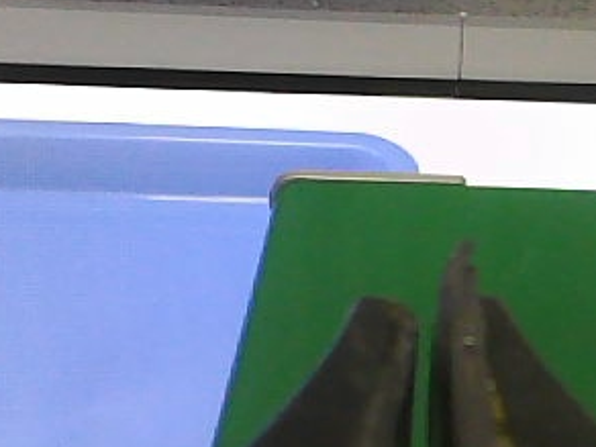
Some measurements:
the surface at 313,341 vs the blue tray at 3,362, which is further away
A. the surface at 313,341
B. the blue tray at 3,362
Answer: B
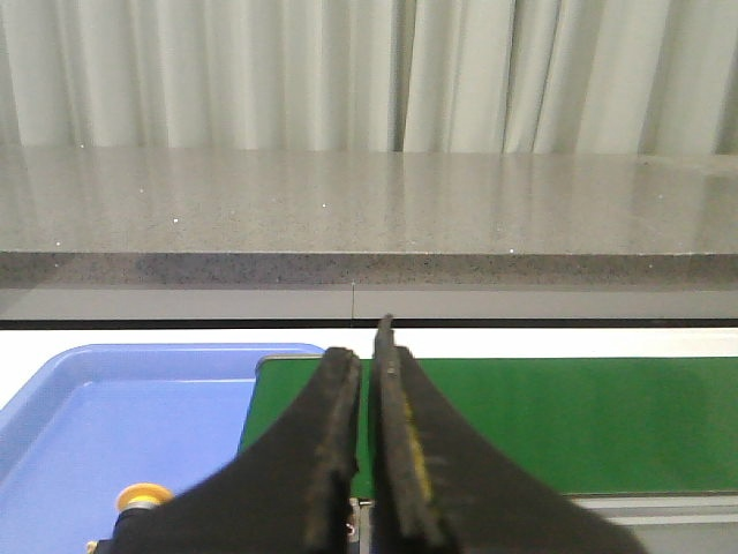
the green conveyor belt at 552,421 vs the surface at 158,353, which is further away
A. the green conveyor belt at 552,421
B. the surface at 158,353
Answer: B
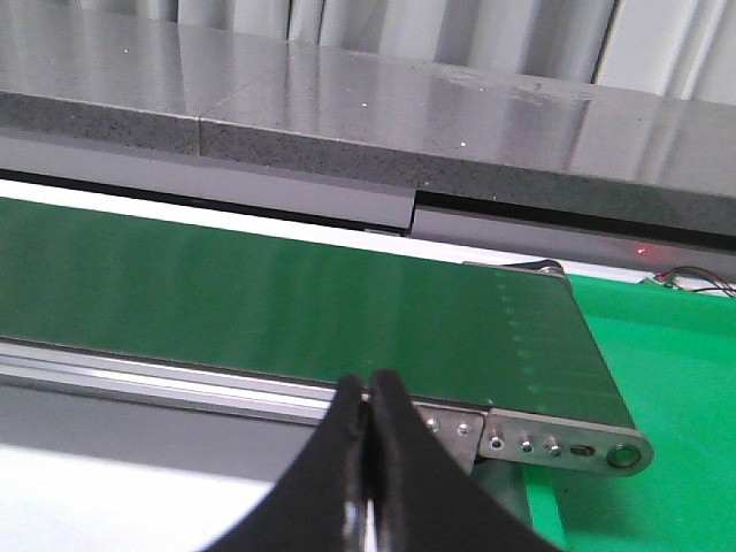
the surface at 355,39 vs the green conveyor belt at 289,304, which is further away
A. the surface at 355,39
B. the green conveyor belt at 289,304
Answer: A
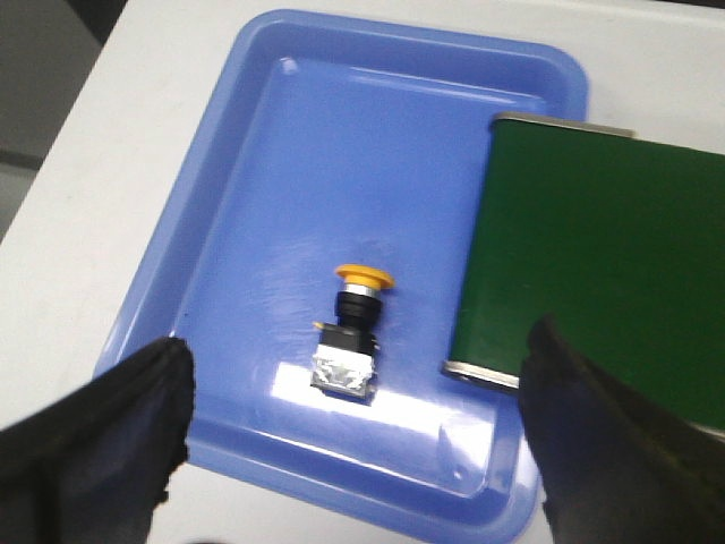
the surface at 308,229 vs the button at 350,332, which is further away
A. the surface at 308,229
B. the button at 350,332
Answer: A
